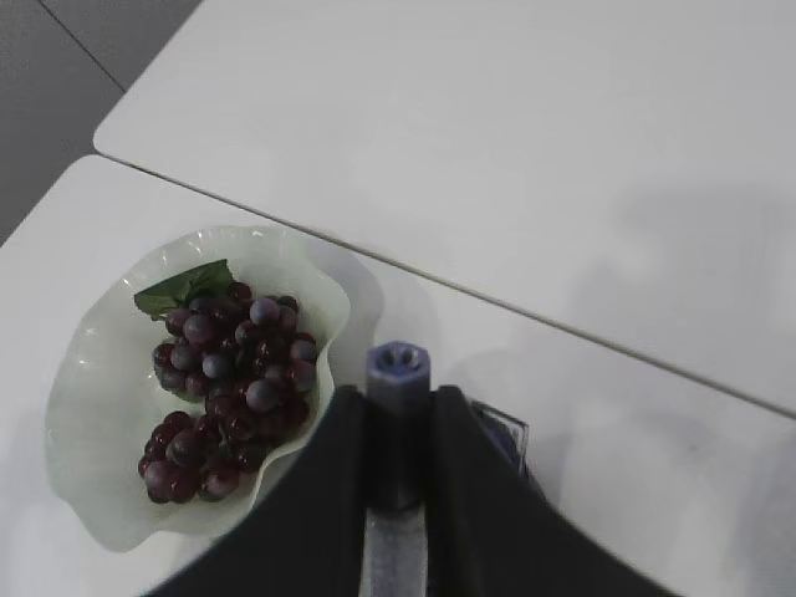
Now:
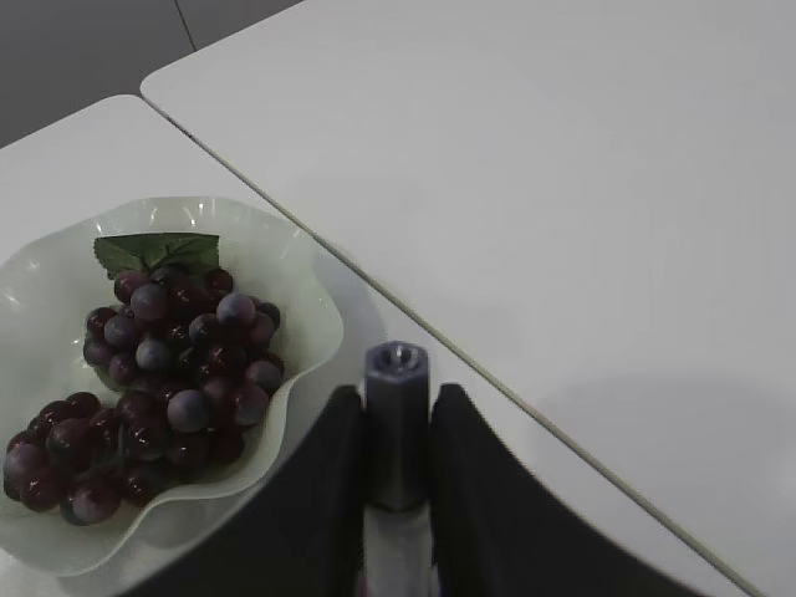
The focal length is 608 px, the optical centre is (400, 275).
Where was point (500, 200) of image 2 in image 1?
[435, 143]
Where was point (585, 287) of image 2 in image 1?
[523, 194]
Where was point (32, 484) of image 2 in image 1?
[173, 486]
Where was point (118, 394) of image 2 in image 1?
[201, 404]
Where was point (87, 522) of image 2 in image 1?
[222, 496]
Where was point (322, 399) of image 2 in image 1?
[353, 352]
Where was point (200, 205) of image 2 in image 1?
[199, 235]
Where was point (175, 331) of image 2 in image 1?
[225, 342]
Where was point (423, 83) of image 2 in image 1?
[337, 57]
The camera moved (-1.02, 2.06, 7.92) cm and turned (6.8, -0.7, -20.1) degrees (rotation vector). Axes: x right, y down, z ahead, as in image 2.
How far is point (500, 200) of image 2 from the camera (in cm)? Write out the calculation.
Same point in image 1: (435, 143)
Lens distortion: small
Without the rotation = (435, 143) rotated by (-6.8, 0.7, 20.1) degrees = (472, 236)
Parallax in y = 236 - 200 = 36 px
Pixels from centre = 236 - 275 = -39 px
Depth = (focal length * move down - pixels from centre * move ahead) / parallax = (608 * 2.06 - (-39) * 7.92) / 36 = (1252.48 - (-308.88)) / 36 = 1561.36 / 36 = 43.4 cm
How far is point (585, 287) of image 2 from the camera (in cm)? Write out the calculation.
Same point in image 1: (523, 194)
Lens distortion: small
Without the rotation = (523, 194) rotated by (-6.8, 0.7, 20.1) degrees = (538, 313)
Parallax in x = 538 - 585 = -47 px
Pixels from centre = 538 - 400 = 138 px
Depth = (focal length * move right - pixels from centre * move ahead) / parallax = (608 * (-1.02) - 138 * 7.92) / (-47) = (-620.16 - 1092.96) / (-47) = -1713.12 / (-47) = 36.4 cm
